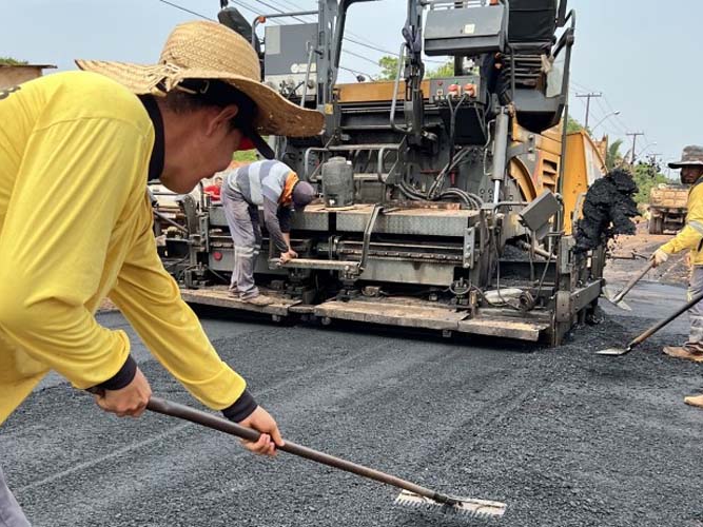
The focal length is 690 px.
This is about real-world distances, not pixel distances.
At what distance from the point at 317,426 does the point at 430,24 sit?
13.1ft

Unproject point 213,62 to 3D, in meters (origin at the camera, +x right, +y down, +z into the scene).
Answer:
(-0.30, -0.43, 1.48)

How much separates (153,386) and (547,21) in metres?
4.61

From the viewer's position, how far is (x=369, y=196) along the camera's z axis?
6.61m

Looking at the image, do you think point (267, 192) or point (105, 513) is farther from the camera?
point (267, 192)

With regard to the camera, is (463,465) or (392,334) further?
(392,334)

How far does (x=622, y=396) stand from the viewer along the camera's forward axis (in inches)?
171

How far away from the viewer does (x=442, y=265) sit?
225 inches

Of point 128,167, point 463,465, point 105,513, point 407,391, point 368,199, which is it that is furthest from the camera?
point 368,199

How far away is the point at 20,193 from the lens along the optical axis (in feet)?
3.61

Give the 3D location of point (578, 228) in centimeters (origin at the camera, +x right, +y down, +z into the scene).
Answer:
(199, -31, 617)

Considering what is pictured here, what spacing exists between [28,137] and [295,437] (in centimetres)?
244

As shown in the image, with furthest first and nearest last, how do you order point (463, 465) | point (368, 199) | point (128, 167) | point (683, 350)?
point (368, 199) → point (683, 350) → point (463, 465) → point (128, 167)

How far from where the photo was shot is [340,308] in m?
5.68

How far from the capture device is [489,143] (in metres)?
6.56

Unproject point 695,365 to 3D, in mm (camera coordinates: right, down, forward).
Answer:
(2603, 771, 5349)

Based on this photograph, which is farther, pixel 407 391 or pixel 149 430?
pixel 407 391

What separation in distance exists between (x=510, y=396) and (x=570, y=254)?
1866mm

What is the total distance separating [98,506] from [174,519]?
311mm

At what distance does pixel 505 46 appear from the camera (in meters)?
6.14

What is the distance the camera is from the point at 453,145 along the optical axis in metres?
6.59

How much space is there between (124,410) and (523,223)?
4.45 meters

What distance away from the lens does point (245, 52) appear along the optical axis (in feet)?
5.20
